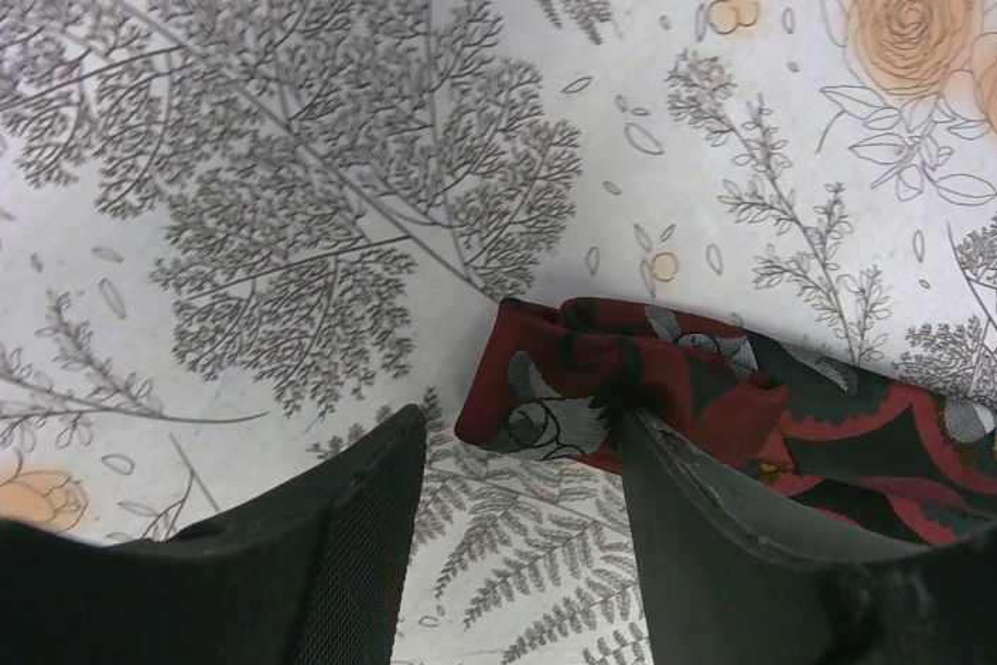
Prompt: Quick one: lateral offset from the jaws to the fabric at 910,460? (in metres) Just the number. Use signs: + is right.
Response: 0.107

